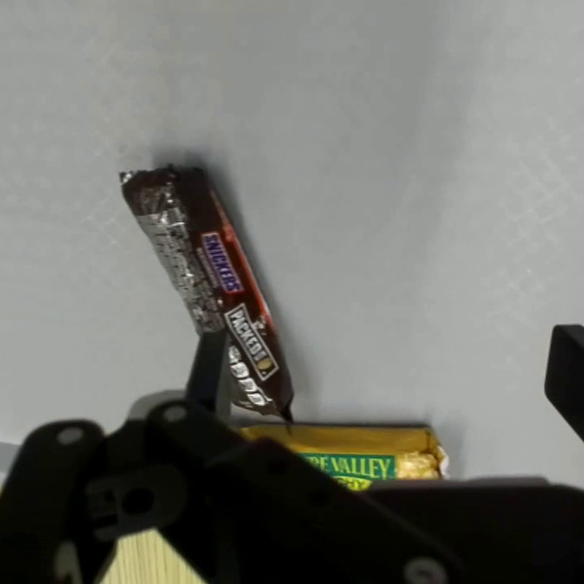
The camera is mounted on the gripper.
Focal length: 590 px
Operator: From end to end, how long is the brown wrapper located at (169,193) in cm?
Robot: Looks like 13.2 centimetres.
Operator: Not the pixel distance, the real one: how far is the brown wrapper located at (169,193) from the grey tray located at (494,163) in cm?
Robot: Roughly 13.5 centimetres in a straight line.
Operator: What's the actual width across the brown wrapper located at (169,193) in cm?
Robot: Something like 3.3 centimetres.
